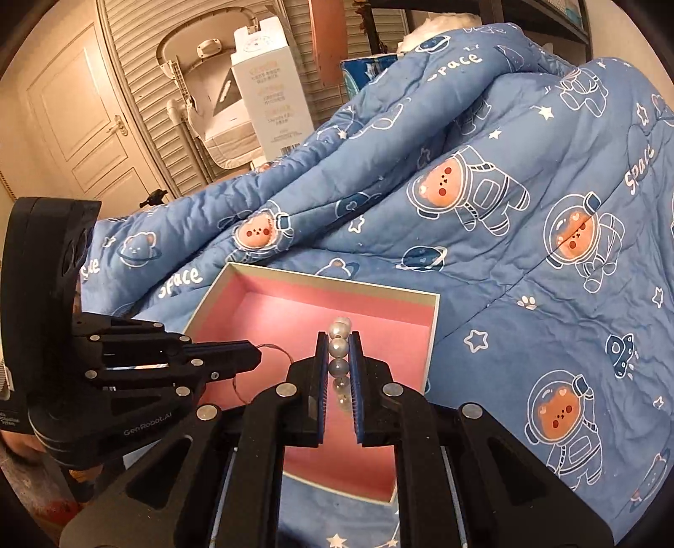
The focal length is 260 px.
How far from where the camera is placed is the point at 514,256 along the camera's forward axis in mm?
209

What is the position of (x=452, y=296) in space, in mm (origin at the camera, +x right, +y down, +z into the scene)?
(111, 23, 230)

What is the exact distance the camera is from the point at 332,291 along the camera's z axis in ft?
0.74

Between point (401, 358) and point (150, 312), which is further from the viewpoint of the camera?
point (150, 312)

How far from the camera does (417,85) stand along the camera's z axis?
10.20 inches

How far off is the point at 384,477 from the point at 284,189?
0.944 ft

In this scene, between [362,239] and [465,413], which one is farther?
[362,239]

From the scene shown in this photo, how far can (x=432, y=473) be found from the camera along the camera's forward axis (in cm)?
4.1

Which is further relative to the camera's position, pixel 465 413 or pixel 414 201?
pixel 414 201

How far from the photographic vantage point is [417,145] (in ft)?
0.77

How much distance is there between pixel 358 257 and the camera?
0.28 metres

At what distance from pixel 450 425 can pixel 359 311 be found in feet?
0.57

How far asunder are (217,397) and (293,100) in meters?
0.49

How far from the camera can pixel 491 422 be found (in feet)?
0.18

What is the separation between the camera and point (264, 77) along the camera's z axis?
0.36 m

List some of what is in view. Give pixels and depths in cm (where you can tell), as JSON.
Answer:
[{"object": "thin ring", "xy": [270, 350]}, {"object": "white carton", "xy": [270, 84], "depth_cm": 37.8}, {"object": "white pearl bracelet", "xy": [339, 348]}, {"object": "door", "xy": [72, 114]}]

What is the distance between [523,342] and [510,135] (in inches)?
7.11

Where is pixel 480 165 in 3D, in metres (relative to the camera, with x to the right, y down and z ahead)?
(0.124, -0.092, 0.184)
